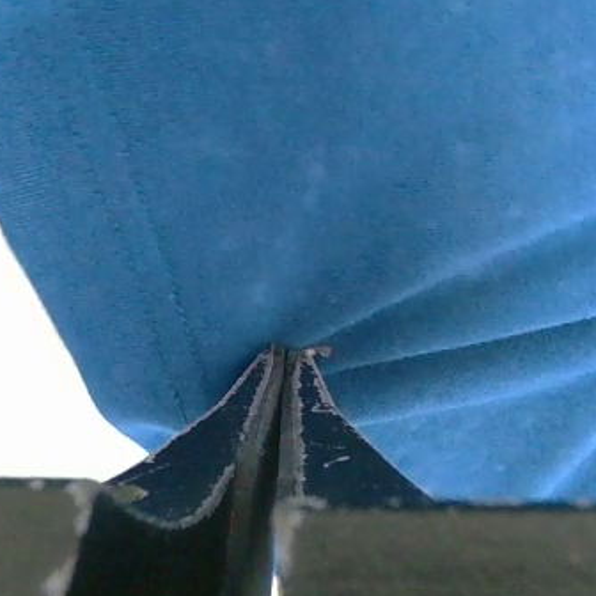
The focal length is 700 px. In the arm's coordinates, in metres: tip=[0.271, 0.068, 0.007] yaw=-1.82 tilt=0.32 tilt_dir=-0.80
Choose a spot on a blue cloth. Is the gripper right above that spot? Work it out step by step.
Blue cloth: at (513, 128)
Spot straight below the gripper: (282, 357)
Gap right in the picture ≈ 0.044 m
Gap up in the picture ≈ 0.049 m
Picture right, in the arm's axes = (cos(yaw), sin(yaw)) = (cos(-1.82), sin(-1.82)) = (-0.247, -0.969)
Picture up, in the arm's axes = (-sin(yaw), cos(yaw)) = (0.969, -0.247)
Move = gap right × picture right + gap up × picture up = 0.044 × (-0.247, -0.969) + 0.049 × (0.969, -0.247) = (0.037, -0.055) m
Goal = tip + move = (0.271, 0.068) + (0.037, -0.055) = (0.308, 0.013) m
Length of the move = √(0.037² + (-0.055)²) = 0.066 m
Lined up (within 0.02 m)? 0.066 ≥ 0.02, so no
